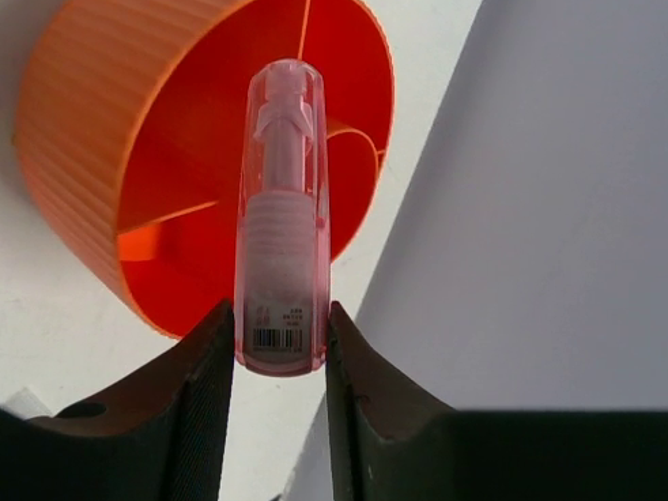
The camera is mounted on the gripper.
Operator: how far away is the spot at (114, 100) from the camera in this shot
Measure in m. Roughly is fine. Number only.
Robot: 0.15
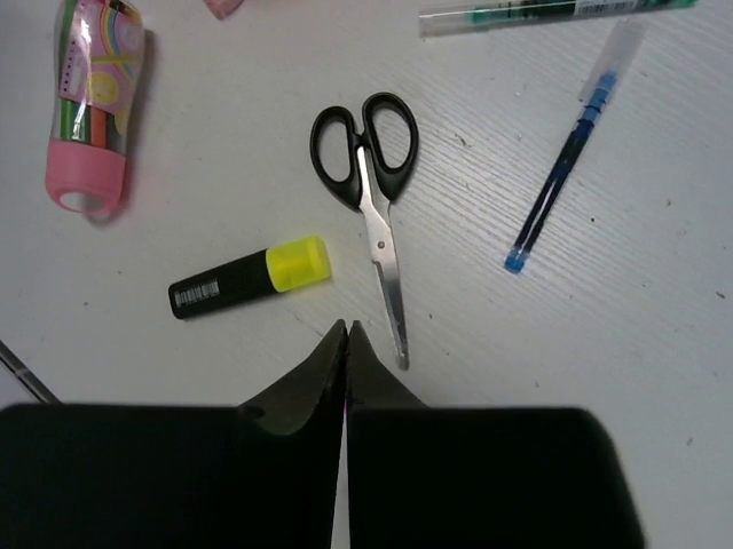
Operator: how far away is the spot at (440, 374) from the camera in this shot
Measure in m. Roughly is fine. Number only.
Robot: 0.25
